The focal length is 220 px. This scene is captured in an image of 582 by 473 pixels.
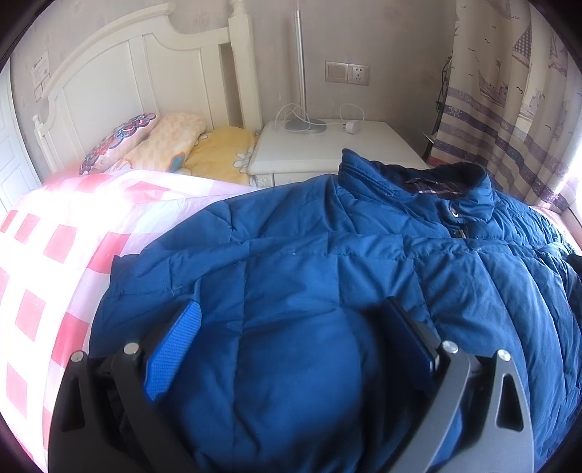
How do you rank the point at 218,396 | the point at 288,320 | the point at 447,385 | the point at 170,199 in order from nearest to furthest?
the point at 447,385
the point at 218,396
the point at 288,320
the point at 170,199

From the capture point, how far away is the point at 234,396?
74 mm

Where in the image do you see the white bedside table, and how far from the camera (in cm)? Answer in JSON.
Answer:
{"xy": [327, 153], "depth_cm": 59.6}

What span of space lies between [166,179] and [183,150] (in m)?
0.430

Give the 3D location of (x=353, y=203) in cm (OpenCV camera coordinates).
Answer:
(5.2, -3.0, 17.7)

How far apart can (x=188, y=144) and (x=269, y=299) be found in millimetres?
730

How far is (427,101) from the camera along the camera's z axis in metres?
0.693

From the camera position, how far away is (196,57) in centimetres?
57.7

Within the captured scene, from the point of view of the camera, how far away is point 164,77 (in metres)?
0.618

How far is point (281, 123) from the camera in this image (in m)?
0.778

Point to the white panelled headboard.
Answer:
[127, 73]

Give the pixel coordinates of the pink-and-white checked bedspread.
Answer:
[55, 240]

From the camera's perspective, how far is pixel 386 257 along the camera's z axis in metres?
0.122

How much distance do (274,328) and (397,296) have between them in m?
0.066

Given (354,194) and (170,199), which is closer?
(354,194)

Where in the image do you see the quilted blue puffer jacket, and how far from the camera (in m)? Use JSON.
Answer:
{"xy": [327, 262], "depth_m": 0.121}

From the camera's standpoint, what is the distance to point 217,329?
0.100 meters

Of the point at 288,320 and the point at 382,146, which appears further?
the point at 382,146

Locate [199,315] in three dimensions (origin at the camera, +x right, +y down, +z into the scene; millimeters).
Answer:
(-46, 38, 103)

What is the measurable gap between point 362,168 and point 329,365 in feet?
0.584

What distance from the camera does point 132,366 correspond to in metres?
0.054
